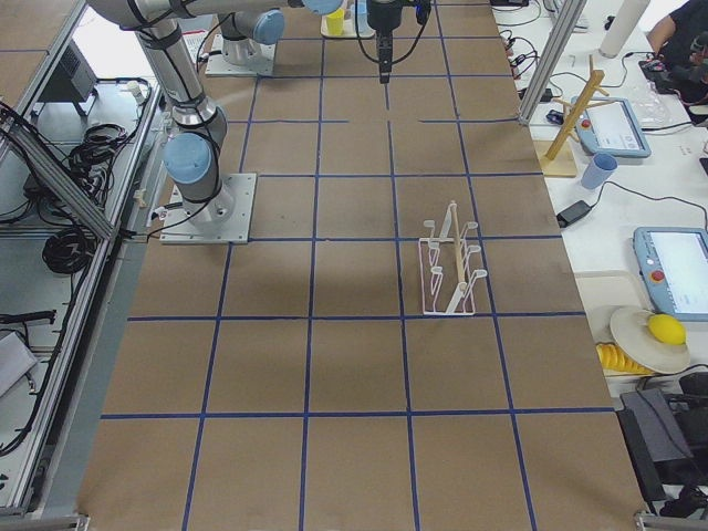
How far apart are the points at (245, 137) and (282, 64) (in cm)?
40.2
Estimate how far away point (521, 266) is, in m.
1.13
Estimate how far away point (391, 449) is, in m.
0.91
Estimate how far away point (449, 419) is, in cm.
93.6
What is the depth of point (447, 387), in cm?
97.4
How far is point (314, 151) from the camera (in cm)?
135.1
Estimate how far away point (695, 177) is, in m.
1.39
